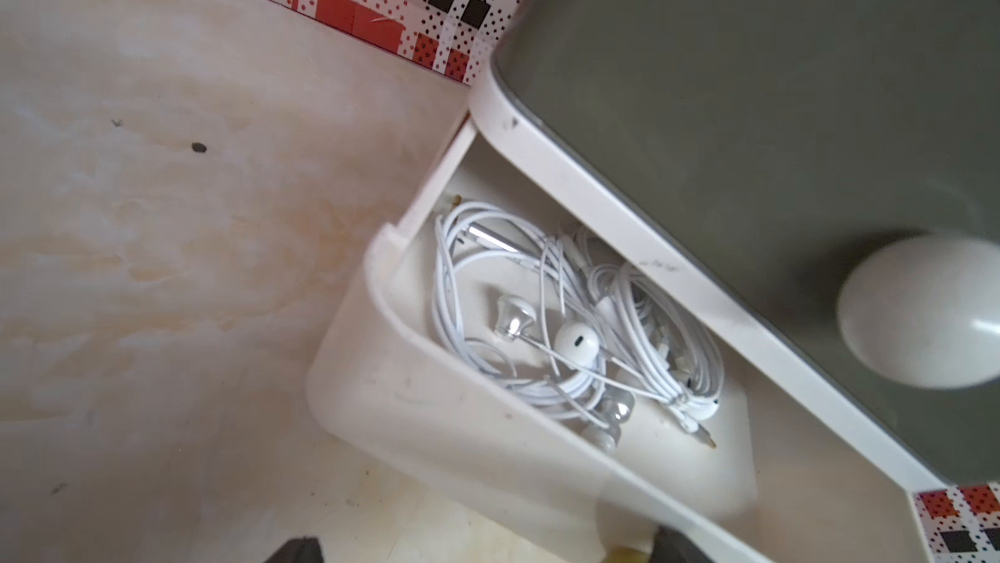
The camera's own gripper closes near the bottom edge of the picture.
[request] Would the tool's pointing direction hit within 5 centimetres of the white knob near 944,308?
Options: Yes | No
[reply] No
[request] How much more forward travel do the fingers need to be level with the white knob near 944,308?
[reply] 0.008 metres
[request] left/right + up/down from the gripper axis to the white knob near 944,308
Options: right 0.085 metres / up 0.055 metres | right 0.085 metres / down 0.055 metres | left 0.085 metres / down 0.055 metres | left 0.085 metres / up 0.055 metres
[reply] right 0.085 metres / up 0.055 metres
